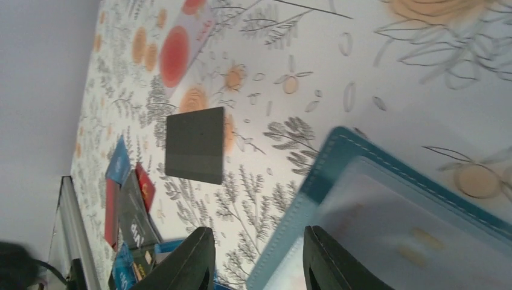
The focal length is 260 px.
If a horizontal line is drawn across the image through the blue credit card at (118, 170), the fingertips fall below it.
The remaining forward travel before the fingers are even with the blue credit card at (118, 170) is 20.4cm.
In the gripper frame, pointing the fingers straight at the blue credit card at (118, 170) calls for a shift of 18.3cm left and 9.4cm down.
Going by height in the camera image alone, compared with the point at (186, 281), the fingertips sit higher.
